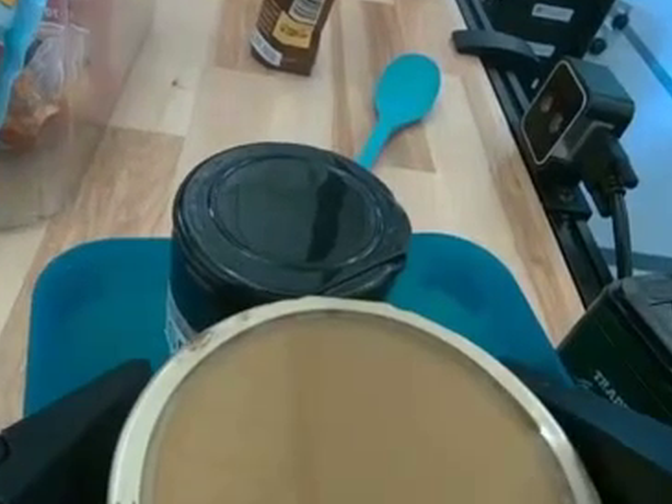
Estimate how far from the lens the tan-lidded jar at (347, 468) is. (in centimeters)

Estimated at 7.4 cm.

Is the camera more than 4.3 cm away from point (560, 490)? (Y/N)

Y

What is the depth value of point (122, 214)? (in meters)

Maybe 0.251 m.

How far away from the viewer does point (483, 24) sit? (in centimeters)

It's roughly 47.9 cm from the lens.

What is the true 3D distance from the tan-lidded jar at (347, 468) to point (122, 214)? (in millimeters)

Best guess: 205 mm.

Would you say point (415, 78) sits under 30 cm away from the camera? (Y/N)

N

